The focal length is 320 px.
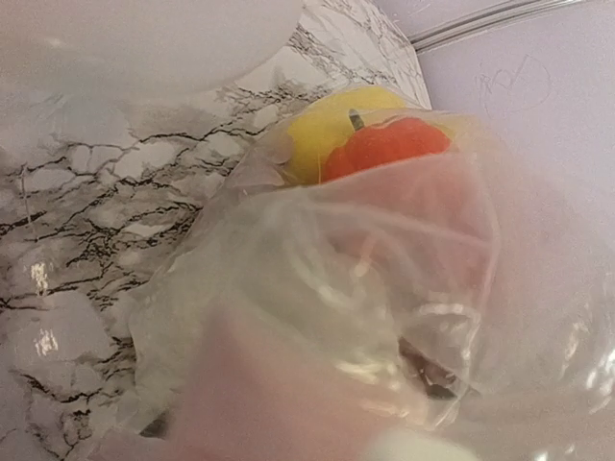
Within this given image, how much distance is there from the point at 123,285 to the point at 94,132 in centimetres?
6.6

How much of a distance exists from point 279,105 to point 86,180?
0.455ft

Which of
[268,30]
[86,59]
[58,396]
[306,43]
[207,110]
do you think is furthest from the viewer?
[306,43]

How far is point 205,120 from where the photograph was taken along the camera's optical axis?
0.520 ft

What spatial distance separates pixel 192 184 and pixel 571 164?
0.594m

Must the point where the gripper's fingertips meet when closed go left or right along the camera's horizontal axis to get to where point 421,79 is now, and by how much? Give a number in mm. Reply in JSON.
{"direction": "right", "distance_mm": 206}

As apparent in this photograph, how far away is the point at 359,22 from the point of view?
14.26 inches

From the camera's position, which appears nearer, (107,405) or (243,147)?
(107,405)

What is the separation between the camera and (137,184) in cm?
12.5

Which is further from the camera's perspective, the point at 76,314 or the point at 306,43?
the point at 306,43

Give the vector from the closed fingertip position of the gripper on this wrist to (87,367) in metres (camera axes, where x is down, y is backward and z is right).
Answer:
(-0.004, -0.002, -0.086)

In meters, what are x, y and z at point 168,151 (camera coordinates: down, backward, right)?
(-0.040, -0.139, -0.069)

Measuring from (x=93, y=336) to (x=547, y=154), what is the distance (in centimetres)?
64.4

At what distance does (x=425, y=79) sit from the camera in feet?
1.947

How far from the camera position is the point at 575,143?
428 millimetres

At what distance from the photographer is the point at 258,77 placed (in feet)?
0.644

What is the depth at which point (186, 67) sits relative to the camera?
5.97 inches

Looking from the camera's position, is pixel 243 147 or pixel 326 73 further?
pixel 326 73

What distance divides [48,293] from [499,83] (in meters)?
0.690

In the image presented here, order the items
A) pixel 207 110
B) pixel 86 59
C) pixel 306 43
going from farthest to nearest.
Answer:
pixel 306 43 → pixel 207 110 → pixel 86 59

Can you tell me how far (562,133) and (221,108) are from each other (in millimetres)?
577

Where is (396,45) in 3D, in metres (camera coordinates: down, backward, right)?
(-0.322, -0.469, 0.139)

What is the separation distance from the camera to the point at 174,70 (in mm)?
146

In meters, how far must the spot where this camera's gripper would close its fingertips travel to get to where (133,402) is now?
0.076

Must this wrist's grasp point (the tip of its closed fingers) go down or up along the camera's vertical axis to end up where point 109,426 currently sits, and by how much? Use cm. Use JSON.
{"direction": "down", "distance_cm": 2.1}

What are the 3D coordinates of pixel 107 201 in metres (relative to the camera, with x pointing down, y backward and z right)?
(-0.015, -0.113, -0.084)

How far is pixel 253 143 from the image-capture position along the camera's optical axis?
0.184 metres
